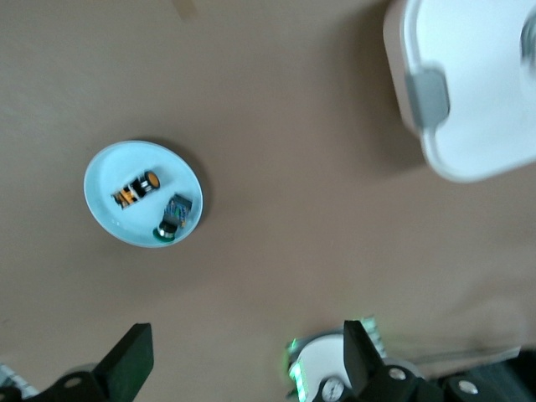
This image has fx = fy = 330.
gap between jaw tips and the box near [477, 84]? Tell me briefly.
333 mm, roughly.
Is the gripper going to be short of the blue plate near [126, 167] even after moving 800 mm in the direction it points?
no
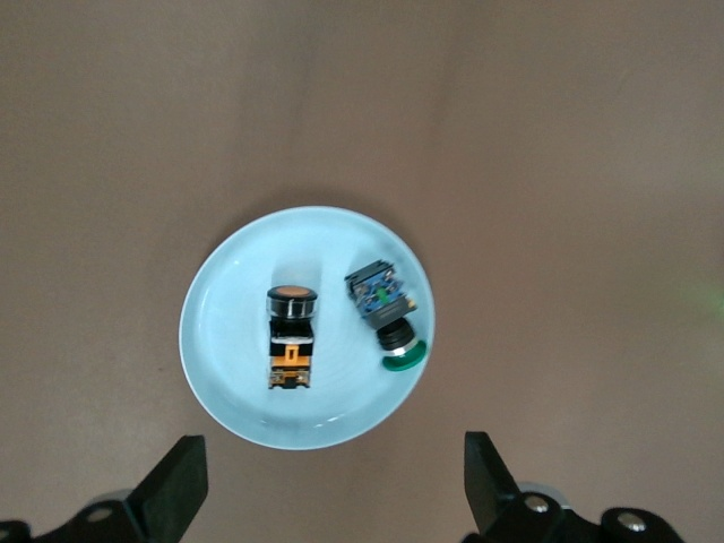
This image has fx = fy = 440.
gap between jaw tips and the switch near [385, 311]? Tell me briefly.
158 mm, roughly.
